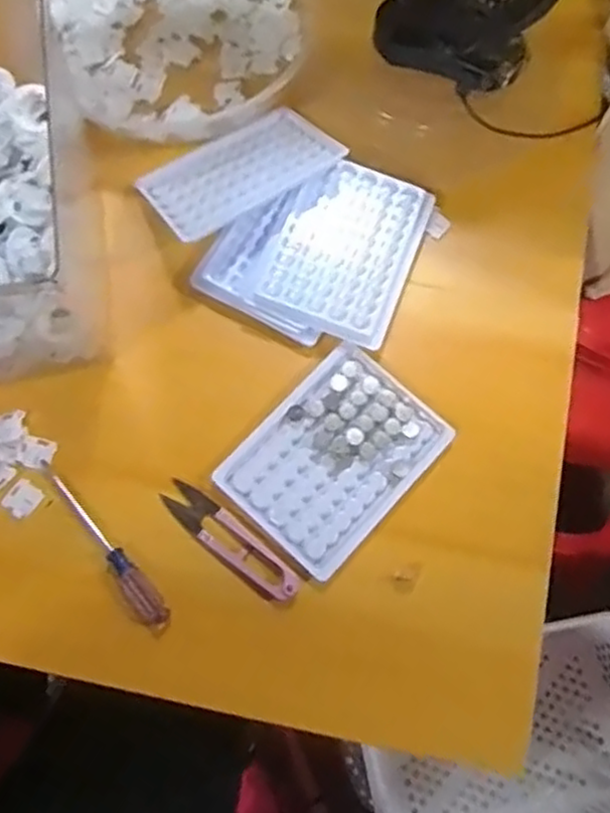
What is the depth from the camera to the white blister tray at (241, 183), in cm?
50.2
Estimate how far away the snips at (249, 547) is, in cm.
43.7
